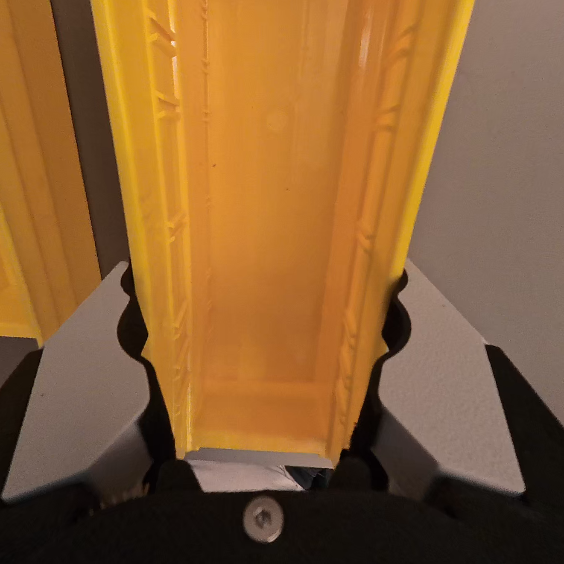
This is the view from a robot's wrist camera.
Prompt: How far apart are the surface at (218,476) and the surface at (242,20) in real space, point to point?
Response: 53.0 cm

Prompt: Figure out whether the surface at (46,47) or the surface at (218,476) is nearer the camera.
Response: the surface at (46,47)

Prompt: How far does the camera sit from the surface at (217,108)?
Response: 18.5 cm

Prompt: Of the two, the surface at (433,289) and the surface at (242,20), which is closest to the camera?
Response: the surface at (433,289)

